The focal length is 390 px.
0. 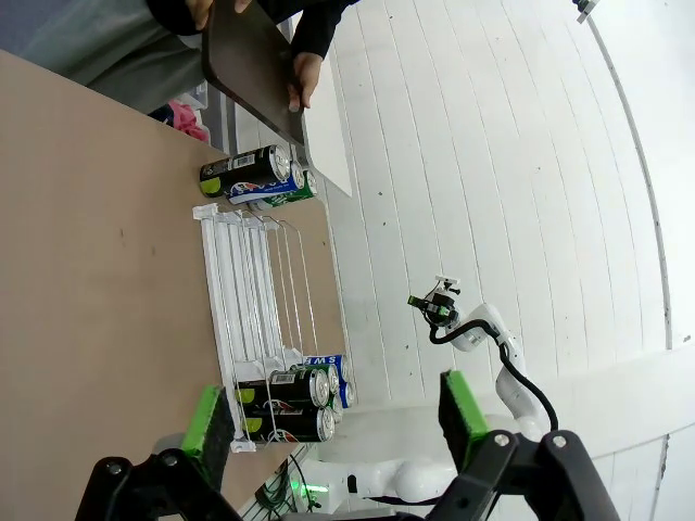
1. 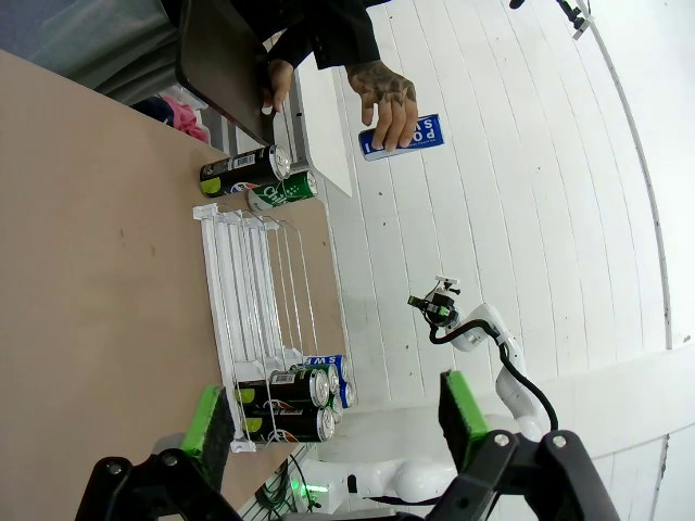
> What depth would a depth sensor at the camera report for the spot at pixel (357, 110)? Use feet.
7.2
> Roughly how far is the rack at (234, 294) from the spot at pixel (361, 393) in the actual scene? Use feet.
5.6
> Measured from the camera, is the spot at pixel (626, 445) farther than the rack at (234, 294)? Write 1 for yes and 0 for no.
1
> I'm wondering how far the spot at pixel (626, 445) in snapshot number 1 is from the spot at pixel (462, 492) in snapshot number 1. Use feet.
8.1
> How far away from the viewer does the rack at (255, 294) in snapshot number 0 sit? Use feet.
2.3
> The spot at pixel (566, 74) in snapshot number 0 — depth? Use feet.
6.3
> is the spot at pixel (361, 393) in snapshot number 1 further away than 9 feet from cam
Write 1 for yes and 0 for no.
0
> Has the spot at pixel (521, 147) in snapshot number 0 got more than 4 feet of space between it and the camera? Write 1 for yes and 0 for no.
1
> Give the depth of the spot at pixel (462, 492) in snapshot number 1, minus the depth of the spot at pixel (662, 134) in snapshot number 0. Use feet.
-5.5
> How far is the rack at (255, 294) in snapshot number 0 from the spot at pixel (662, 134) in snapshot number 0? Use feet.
8.2
